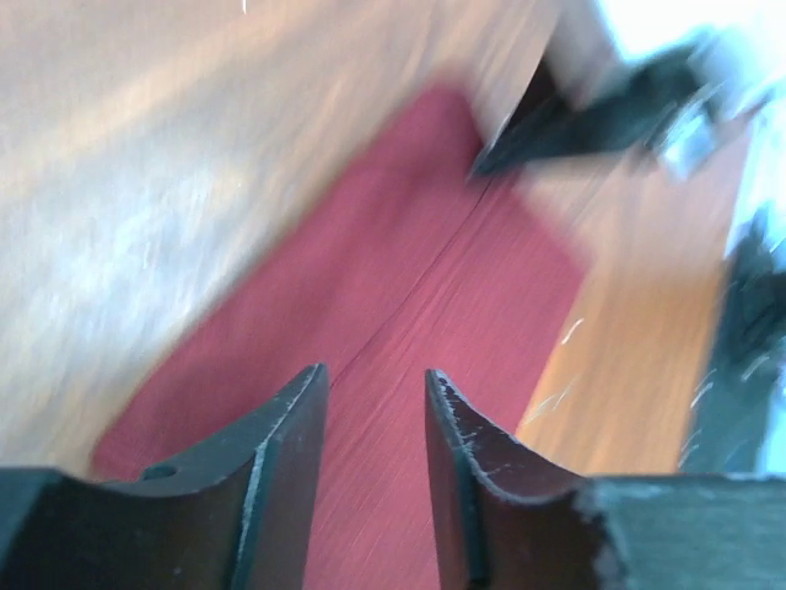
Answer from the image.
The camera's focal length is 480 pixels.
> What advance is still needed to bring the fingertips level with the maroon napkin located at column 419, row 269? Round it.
4 inches
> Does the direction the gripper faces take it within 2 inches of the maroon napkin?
No
